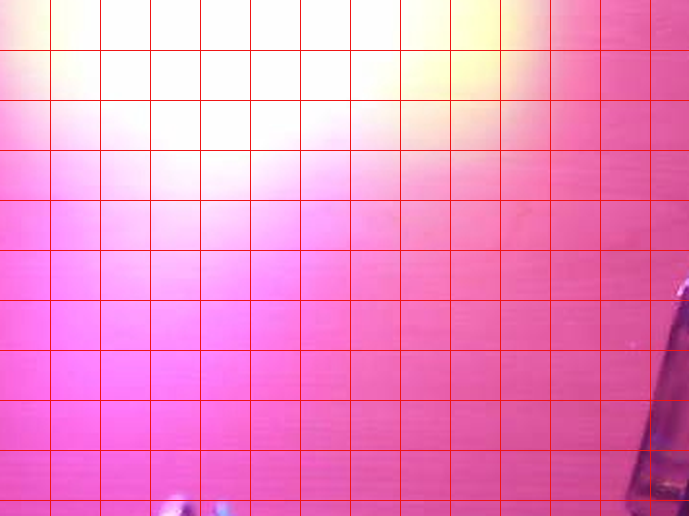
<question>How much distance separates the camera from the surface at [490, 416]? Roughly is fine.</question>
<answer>Looks like 290 millimeters.</answer>
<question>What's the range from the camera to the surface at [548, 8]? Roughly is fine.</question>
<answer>It's about 560 millimeters away.</answer>
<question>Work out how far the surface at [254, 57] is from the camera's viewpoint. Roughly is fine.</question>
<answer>Roughly 491 millimeters from the viewpoint.</answer>
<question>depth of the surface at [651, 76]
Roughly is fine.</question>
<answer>The depth is 488 millimeters.</answer>
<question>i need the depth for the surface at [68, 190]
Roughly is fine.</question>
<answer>I'd estimate 378 millimeters.</answer>
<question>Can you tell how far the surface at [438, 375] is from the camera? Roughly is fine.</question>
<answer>The depth is 303 millimeters.</answer>
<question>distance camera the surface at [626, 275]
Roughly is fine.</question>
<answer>Depth: 350 millimeters.</answer>
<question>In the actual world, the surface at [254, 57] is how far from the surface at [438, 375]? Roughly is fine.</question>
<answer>About 257 millimeters apart.</answer>
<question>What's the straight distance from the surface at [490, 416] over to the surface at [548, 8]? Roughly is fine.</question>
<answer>I'd say 352 millimeters.</answer>
